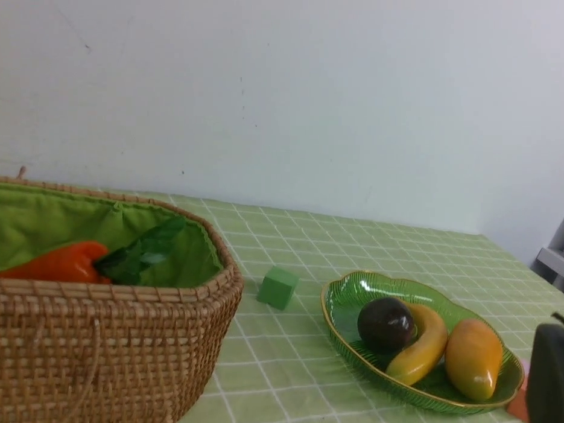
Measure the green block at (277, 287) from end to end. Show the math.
Real size ≈ 4.2 cm
Edges: (269, 305), (285, 270)
Apparent size = √((285 - 269)² + (305 - 270)²) = 38 px
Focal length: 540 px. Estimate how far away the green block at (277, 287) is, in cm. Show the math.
Depth = focal length · real size / apparent size = 540 · 4.2 / 38 = 59.7 cm
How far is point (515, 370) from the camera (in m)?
0.59
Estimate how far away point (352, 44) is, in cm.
81.2
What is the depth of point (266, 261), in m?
0.70
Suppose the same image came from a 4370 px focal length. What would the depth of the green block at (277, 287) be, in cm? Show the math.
Depth = focal length · real size / apparent size = 4370 · 4.2 / 38 = 483.0 cm
